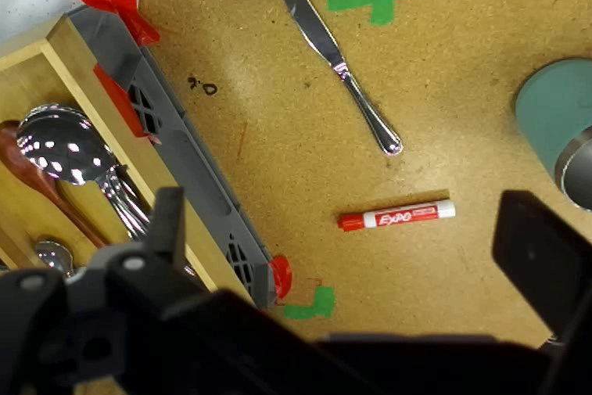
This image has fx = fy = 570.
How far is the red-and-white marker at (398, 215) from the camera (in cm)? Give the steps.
Real size ~ 12.6 cm
Edges: (338, 224), (454, 207)
Size in pixels = sqrt((454 - 338)**2 + (224 - 207)**2) = 117 px
Depth = focal length * real size / size in pixels = 570 * 12.6 / 117 = 61.4 cm
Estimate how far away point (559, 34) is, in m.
0.514
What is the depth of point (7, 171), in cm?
49.0
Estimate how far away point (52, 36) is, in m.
0.389
